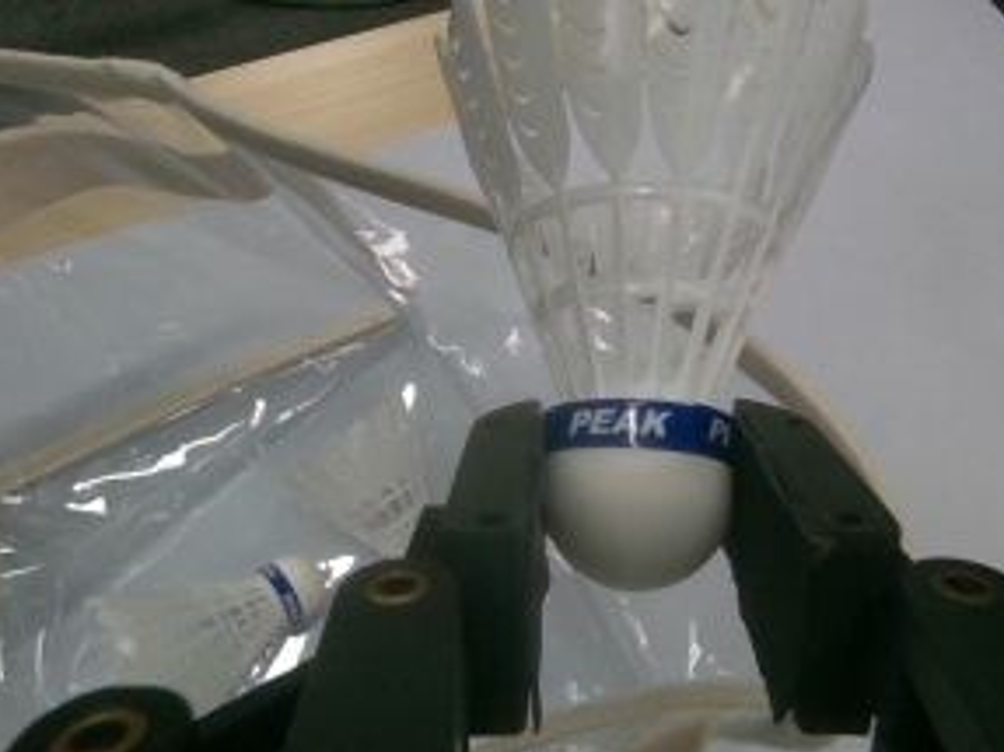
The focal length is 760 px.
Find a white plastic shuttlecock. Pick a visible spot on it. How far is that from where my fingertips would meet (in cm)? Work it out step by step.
Where the fingertips would meet: at (633, 463), depth: about 11.2 cm
White plastic shuttlecock: at (358, 480), depth: about 33.3 cm
Ahead = object depth - fingertip depth = 33.3 - 11.2 = 22.1 cm
Right of the fingertips: about -10.0 cm
Down from the fingertips: about 2.1 cm
Distance = sqrt(ahead^2 + right^2 + down^2) = sqrt(22.1^2 + (-10.0)^2 + 2.1^2) = 24.3 cm
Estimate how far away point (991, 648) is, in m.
0.062
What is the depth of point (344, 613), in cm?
6.6
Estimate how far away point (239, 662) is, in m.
0.276
